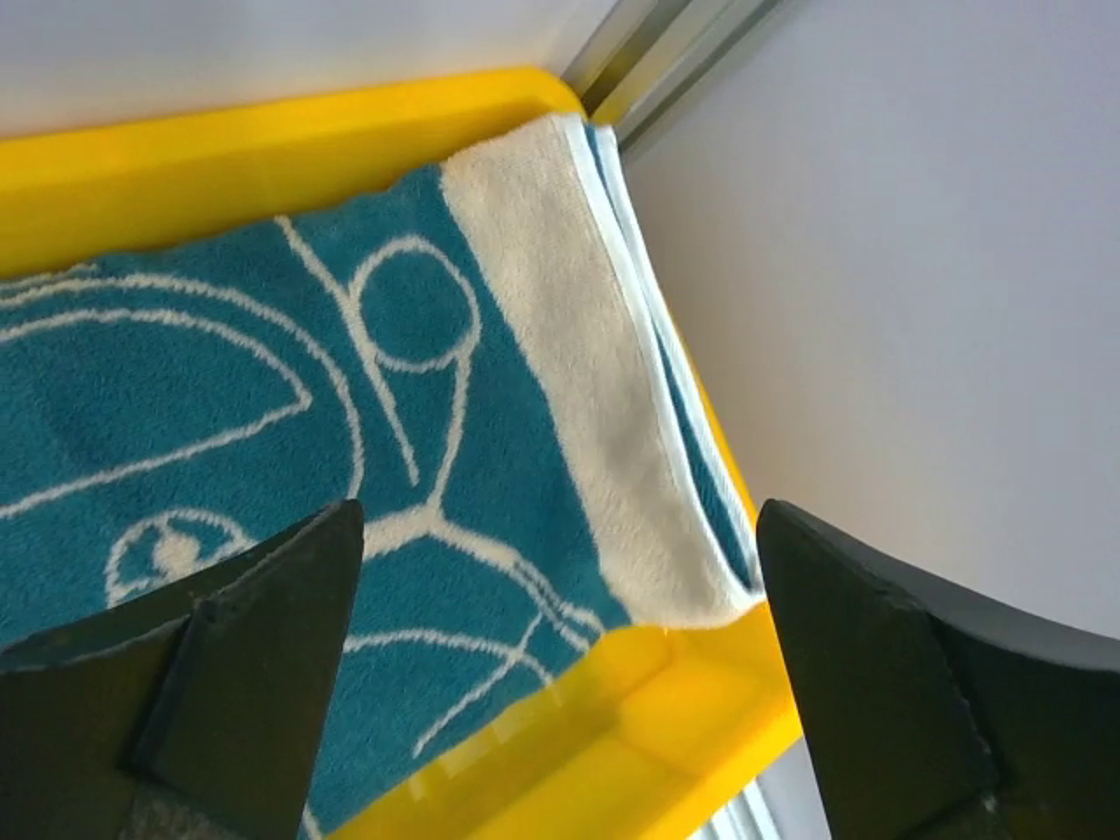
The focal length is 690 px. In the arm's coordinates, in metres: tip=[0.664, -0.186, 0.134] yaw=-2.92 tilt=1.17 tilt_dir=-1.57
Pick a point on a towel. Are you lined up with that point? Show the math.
Towel: pixel (448, 350)
Going straight down, the gripper lands at: (443, 545)
Gap right in the image ≈ -0.003 m
Gap up in the image ≈ 0.063 m
Image right, in the arm's axes = (cos(yaw), sin(yaw)) = (cos(-2.92), sin(-2.92)) = (-0.976, -0.220)
Image up, in the arm's axes = (-sin(yaw), cos(yaw)) = (0.220, -0.976)
Move = gap right × image right + gap up × image up = -0.003 × (-0.976, -0.220) + 0.063 × (0.220, -0.976) = (0.017, -0.061) m
Target = tip + move = (0.664, -0.186) + (0.017, -0.061) = (0.681, -0.247) m
Length of the move = √(0.017² + (-0.061)²) = 0.063 m
Lined up (within 0.02 m)? 0.063 ≥ 0.02, so no
